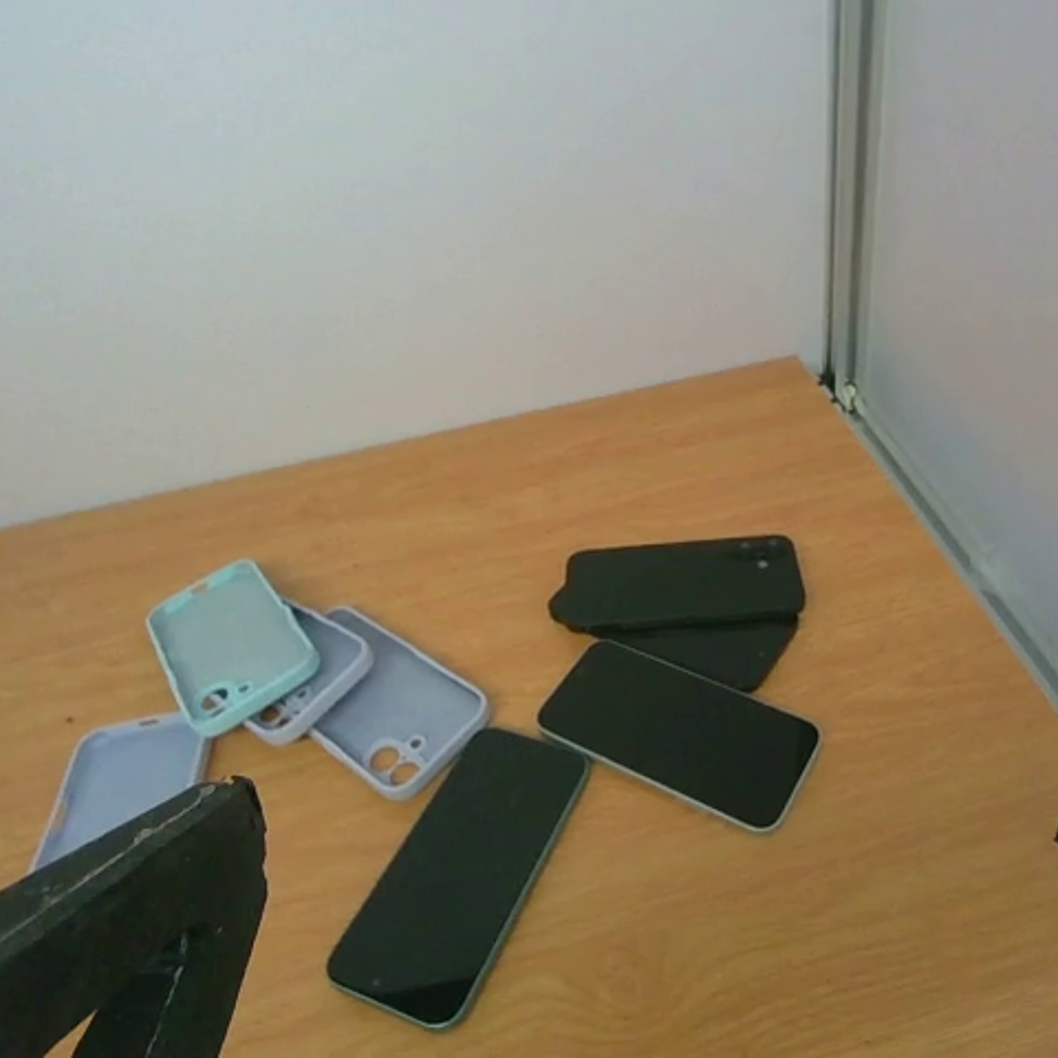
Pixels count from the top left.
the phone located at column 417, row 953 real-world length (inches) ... 5.6
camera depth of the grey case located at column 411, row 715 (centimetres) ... 49.2
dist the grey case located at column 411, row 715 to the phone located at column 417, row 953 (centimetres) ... 13.9
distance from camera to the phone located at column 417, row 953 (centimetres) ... 38.6
